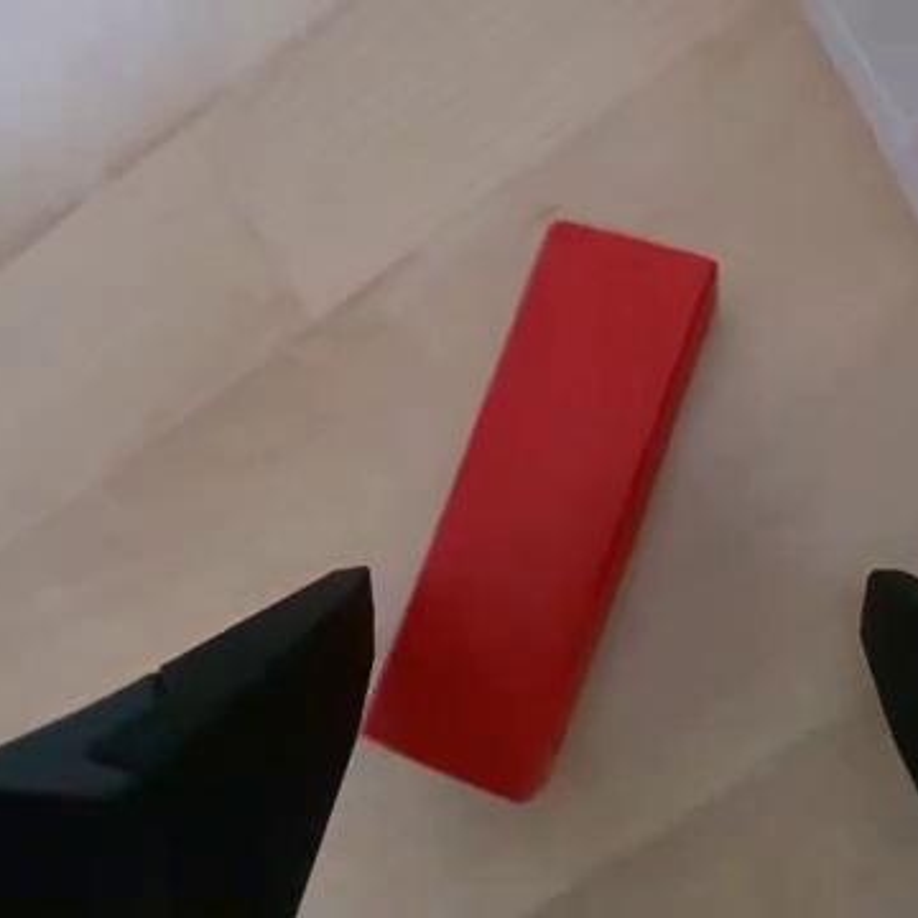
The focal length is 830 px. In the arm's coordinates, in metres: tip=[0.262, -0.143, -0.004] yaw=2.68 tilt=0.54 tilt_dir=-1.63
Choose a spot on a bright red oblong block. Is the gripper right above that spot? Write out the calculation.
Bright red oblong block: at (549, 506)
Where the gripper would land: (636, 589)
Offset right in the image ≈ -0.010 m
Offset up in the image ≈ 0.011 m
Image right, in the arm's axes = (cos(yaw), sin(yaw)) = (cos(2.68), sin(2.68)) = (-0.895, 0.445)
Image up, in the arm's axes = (-sin(yaw), cos(yaw)) = (-0.445, -0.895)
Move = offset right * image right + offset up * image up = -0.010 * (-0.895, 0.445) + 0.011 * (-0.445, -0.895) = (0.004, -0.014) m
Target = tip + move = (0.262, -0.143) + (0.004, -0.014) = (0.266, -0.157) m
Distance to move = sqrt(0.004^2 + (-0.014)^2) = 0.015 m
Lined up (within 0.02 m)? 0.015 < 0.02, so yes
